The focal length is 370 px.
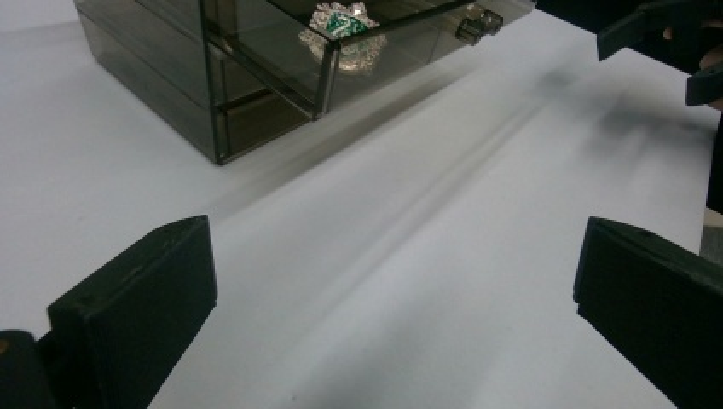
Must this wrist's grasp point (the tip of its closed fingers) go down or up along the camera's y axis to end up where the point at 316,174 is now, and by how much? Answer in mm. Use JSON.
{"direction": "up", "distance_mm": 26}

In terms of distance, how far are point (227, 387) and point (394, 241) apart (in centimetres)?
10.5

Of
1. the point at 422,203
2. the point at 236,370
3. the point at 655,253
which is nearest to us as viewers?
the point at 655,253

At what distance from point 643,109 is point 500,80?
0.156 meters

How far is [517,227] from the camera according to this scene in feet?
0.746

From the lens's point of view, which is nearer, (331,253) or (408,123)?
(331,253)

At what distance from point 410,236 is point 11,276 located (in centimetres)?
17.9

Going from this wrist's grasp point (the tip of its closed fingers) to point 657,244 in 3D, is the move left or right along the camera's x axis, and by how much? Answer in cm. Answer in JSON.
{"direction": "right", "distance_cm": 5.0}

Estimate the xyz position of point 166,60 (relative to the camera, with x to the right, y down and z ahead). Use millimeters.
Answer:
(-96, -71, 181)

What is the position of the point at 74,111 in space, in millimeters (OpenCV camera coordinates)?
(-167, -54, 213)

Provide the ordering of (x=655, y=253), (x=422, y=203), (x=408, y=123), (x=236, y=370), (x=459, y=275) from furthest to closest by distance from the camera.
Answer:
(x=408, y=123) → (x=422, y=203) → (x=459, y=275) → (x=236, y=370) → (x=655, y=253)

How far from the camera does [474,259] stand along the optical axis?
20.4 cm

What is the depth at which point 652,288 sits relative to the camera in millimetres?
69

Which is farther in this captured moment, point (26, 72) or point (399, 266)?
point (26, 72)

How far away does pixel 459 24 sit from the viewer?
181mm

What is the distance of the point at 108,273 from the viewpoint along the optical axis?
0.062 metres

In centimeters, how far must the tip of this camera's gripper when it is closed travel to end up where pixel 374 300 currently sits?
7.3

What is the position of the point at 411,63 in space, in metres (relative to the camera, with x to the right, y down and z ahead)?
(0.023, -0.064, 0.169)

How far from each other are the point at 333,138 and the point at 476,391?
0.168 meters

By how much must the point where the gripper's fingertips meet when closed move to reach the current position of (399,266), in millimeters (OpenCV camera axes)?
(10, 25, 78)

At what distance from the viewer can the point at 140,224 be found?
0.578 ft

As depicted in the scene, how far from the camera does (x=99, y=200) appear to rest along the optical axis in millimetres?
179

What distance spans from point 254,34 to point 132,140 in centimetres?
11.7

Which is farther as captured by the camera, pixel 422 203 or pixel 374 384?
pixel 422 203

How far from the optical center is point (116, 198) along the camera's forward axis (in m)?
0.182

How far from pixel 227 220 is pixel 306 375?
0.086m

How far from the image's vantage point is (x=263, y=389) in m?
0.142
